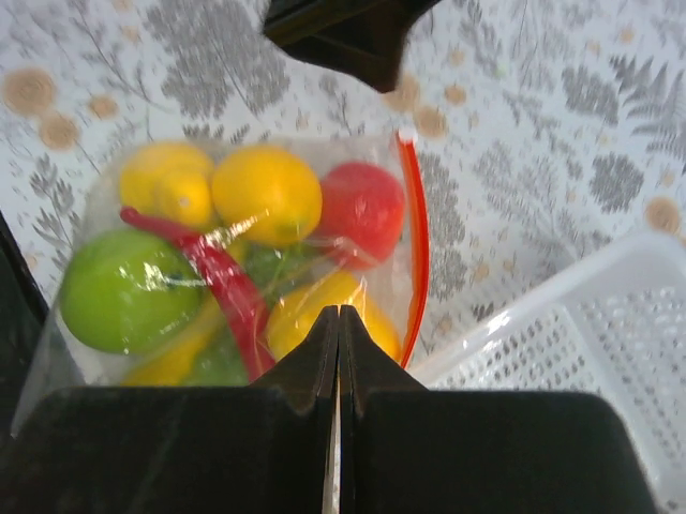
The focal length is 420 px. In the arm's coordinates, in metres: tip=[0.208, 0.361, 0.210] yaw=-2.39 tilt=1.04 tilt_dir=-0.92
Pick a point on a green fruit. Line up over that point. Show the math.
Green fruit: pixel (130, 291)
Spot straight below the gripper: (304, 324)
Error right in the picture ≈ -0.103 m
Error up in the picture ≈ 0.016 m
Picture right, in the arm's axes = (cos(yaw), sin(yaw)) = (cos(-2.39), sin(-2.39)) = (-0.731, -0.683)
Picture up, in the arm's axes = (-sin(yaw), cos(yaw)) = (0.683, -0.731)
Move = error right × picture right + error up × picture up = -0.103 × (-0.731, -0.683) + 0.016 × (0.683, -0.731) = (0.086, 0.059) m
Target = tip + move = (0.208, 0.361) + (0.086, 0.059) = (0.294, 0.420) m
Length of the move = √(0.086² + 0.059²) = 0.104 m
Lined up before the move (within 0.02 m)? 0.104 ≥ 0.02, so no
